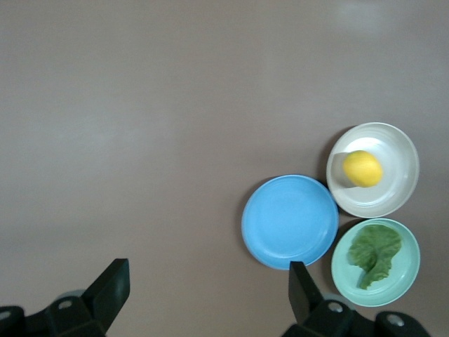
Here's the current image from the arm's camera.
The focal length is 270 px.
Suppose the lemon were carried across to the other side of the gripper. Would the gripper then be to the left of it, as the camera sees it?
no
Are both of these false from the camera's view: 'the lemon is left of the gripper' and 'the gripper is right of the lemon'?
yes
